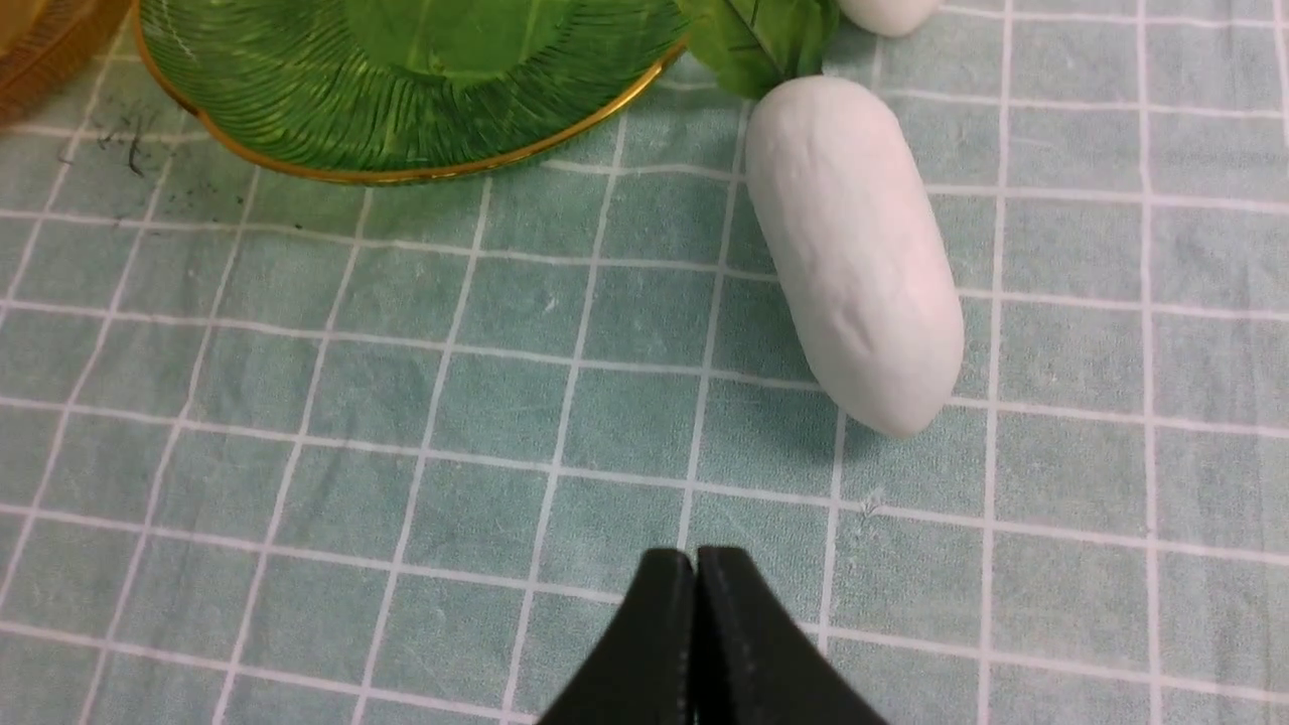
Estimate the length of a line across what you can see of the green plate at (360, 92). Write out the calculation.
Physical size ≈ 17.8 cm
Edges: (167, 91), (639, 91)
Size in pixels = 639 - 167 = 472 px
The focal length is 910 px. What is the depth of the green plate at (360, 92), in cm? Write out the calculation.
Depth = focal length * physical size / size in pixels = 910 * 17.8 / 472 = 34.3 cm
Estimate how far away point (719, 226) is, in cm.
33.7
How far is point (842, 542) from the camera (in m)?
0.294
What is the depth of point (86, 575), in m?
0.323
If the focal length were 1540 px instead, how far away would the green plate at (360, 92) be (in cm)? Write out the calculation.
Depth = focal length * physical size / size in pixels = 1540 * 17.8 / 472 = 58.1 cm
